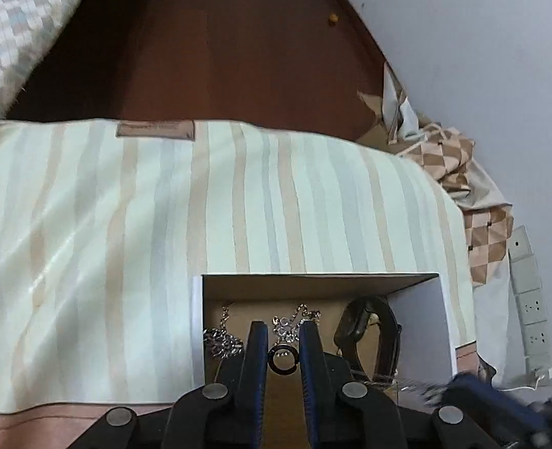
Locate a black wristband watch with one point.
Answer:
(373, 331)

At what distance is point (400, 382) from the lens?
0.229m

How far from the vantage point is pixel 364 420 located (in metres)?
0.062

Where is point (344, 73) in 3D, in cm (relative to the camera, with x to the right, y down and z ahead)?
(27.3, -61.4, 114.7)

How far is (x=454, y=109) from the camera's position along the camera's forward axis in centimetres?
85.8

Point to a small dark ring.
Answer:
(282, 359)

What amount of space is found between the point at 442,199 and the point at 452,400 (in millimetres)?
278

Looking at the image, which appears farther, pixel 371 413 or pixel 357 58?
pixel 357 58

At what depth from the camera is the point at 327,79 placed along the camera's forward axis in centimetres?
109.5

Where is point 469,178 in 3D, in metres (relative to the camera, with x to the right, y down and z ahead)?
(0.513, -0.133, 0.717)

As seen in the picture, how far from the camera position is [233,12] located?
3.716 ft

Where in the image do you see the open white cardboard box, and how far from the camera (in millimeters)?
(445,325), 199 millimeters

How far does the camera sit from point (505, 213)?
615 mm

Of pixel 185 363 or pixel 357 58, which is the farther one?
pixel 357 58

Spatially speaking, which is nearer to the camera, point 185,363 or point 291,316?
point 185,363

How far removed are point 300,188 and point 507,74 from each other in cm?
82.7

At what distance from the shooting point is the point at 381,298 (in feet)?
0.850

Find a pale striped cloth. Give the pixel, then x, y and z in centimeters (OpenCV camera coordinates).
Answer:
[74, 259], at (-14.6, 2.2, 19.2)

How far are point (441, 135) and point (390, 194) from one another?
53.2 centimetres

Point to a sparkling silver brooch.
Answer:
(286,326)

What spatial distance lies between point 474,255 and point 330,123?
616mm

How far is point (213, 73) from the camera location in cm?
93.8
